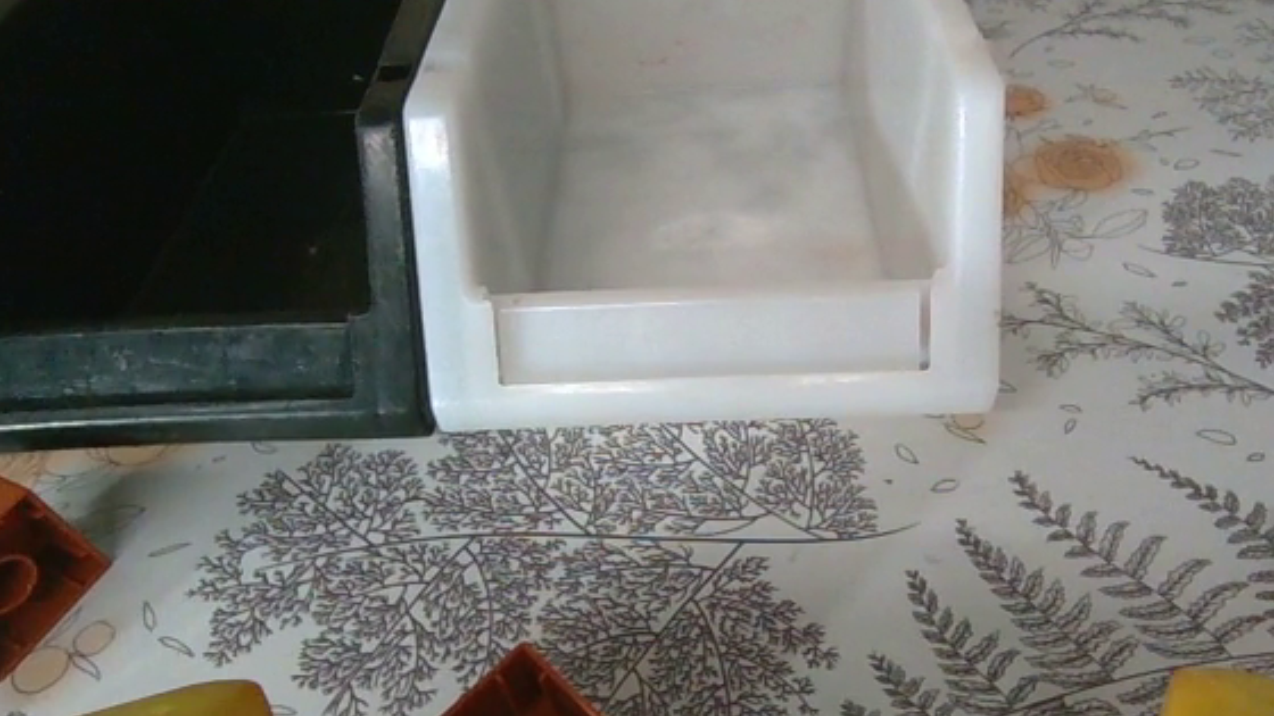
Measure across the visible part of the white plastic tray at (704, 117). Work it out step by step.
Actual size ~ 11.8 cm
Opposite edges: (408, 142), (1002, 122)
Size in pixels = sqrt((1002 - 408)**2 + (142 - 122)**2) = 594 px
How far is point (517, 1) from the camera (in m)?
0.237
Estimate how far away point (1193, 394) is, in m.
0.221
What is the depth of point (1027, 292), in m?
0.248
